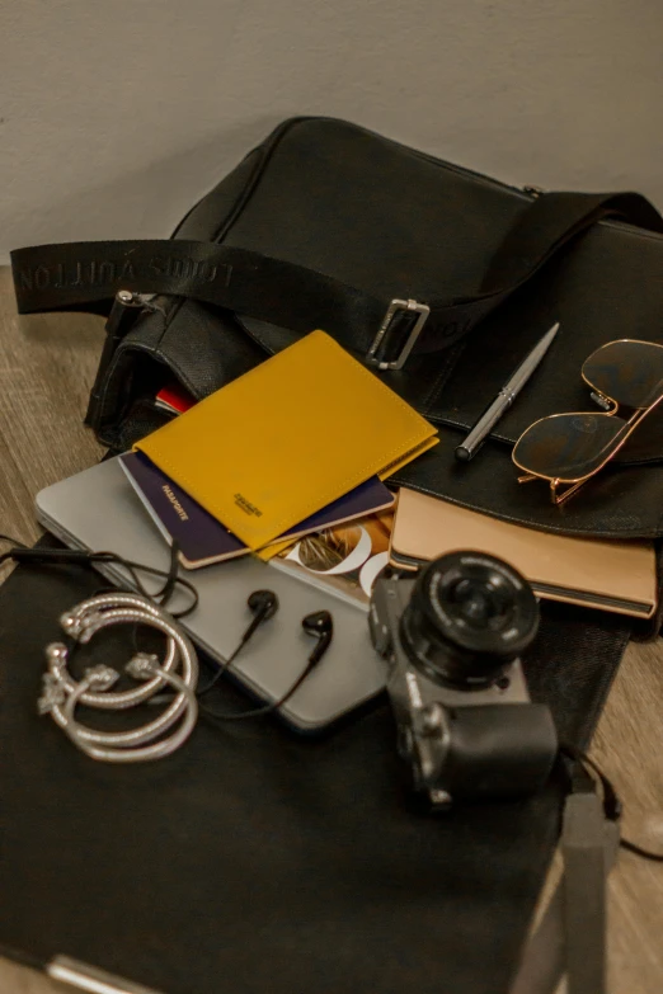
Would the yellow notebook at <287, 438> go between two walls 200 millimeters apart? Return JSON. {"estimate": true}
Pick the nearer of the beige leather notebook at <530, 554> and the camera lens at <469, 618>. Return JSON. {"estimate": "camera lens"}
would the camera lens at <469, 618> be more than 80 millimeters across
Return JSON. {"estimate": false}
Estimate the physical length of the vintage camera at <462, 677> from the picture. Report lengths in millimetres. Return JSON. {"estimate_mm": 113}
Please estimate the real-world length of the yellow notebook at <287, 438>, taking its longest visible dimension. Report lengths in millimetres. Return JSON. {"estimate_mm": 141}
